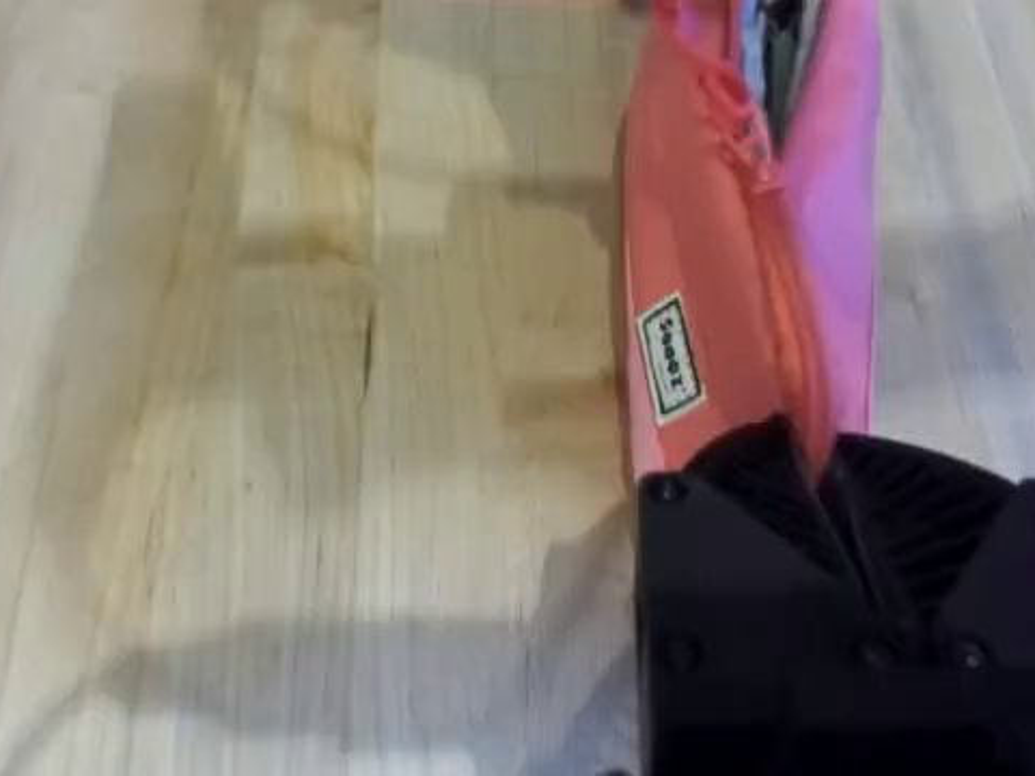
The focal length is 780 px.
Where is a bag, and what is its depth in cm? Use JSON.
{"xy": [747, 216], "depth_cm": 20.5}
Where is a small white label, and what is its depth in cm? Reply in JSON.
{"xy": [665, 341], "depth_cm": 22.3}
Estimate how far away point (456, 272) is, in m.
0.287
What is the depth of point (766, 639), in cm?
12.4
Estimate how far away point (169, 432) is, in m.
0.248
